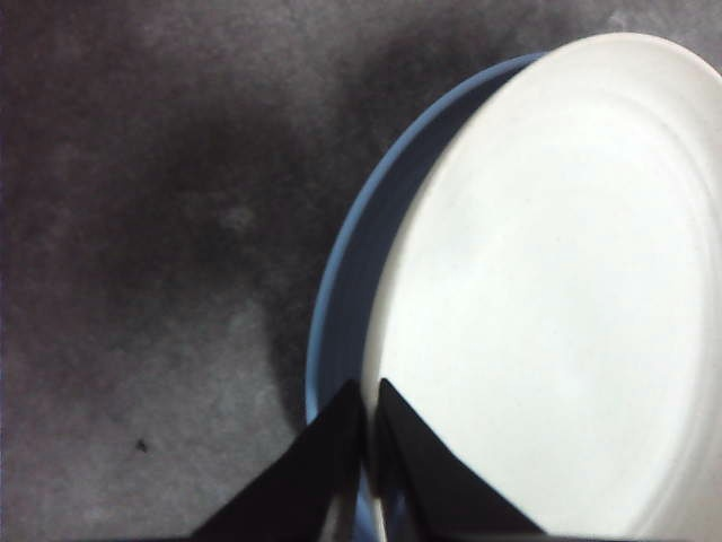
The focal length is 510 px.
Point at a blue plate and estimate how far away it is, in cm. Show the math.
Pixel: (340, 306)
Edges: (307, 379), (477, 73)
Apparent size = √((477 - 307)² + (379 - 73)²) = 350 px
Physical size ≈ 12.1 cm
Distance = focal length × physical size / apparent size = 510 × 12.1 / 350 = 17.6 cm
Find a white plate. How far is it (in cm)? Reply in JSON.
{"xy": [553, 306], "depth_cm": 16.7}
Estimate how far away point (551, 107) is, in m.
0.142
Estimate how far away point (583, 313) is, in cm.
17.6
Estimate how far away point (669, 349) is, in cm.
21.3
